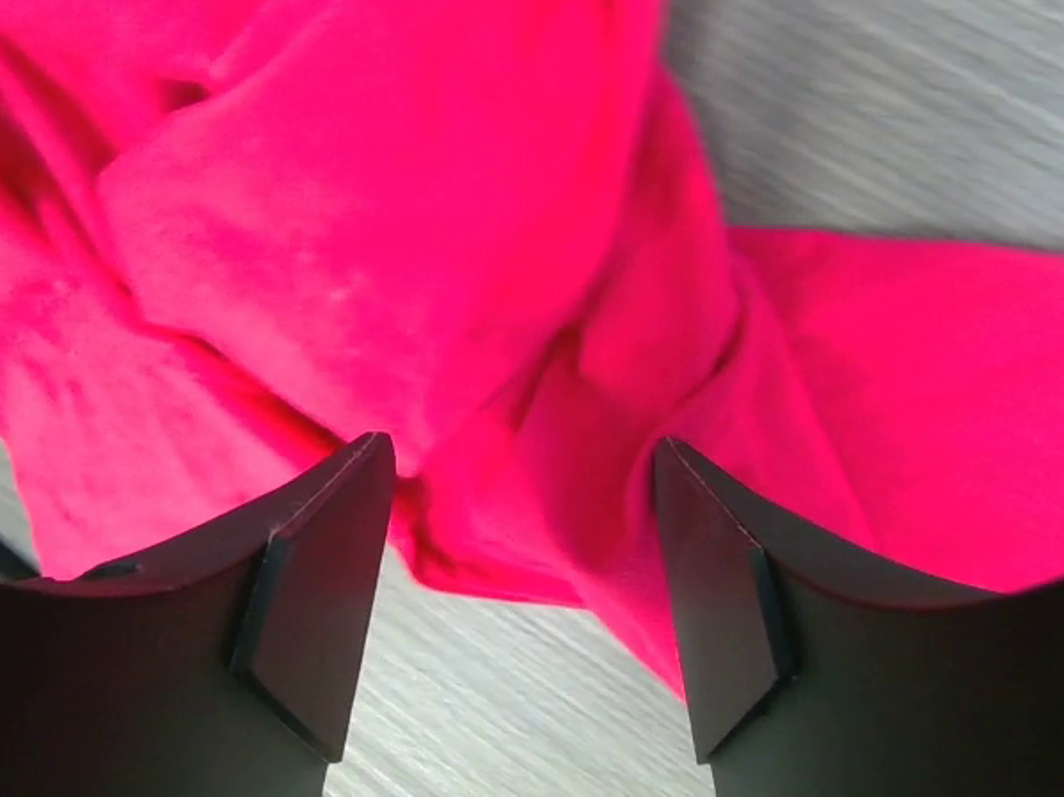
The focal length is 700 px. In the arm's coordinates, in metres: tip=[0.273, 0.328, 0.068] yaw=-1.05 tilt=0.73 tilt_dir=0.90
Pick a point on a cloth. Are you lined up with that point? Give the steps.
Cloth: at (299, 197)
Going straight down, the gripper lands at: (550, 425)
Gap right in the picture ~ -0.056 m
Gap up in the picture ~ 0.054 m
Picture right, in the arm's axes = (cos(yaw), sin(yaw)) = (cos(-1.05), sin(-1.05)) = (0.498, -0.867)
Picture up, in the arm's axes = (-sin(yaw), cos(yaw)) = (0.867, 0.498)
Move = gap right * picture right + gap up * picture up = -0.056 * (0.498, -0.867) + 0.054 * (0.867, 0.498) = (0.019, 0.075) m
Goal = tip + move = (0.273, 0.328) + (0.019, 0.075) = (0.292, 0.403) m
Length of the move = sqrt(0.019**2 + 0.075**2) = 0.077 m
Lined up (within 0.02 m)? 0.077 >= 0.02, so no
